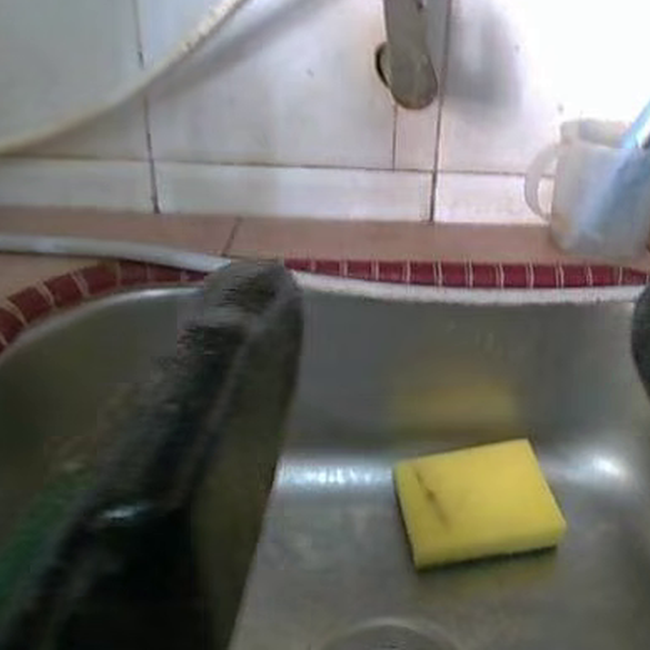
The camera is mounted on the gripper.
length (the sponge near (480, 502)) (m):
0.10
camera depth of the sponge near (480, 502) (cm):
42
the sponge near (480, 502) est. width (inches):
3
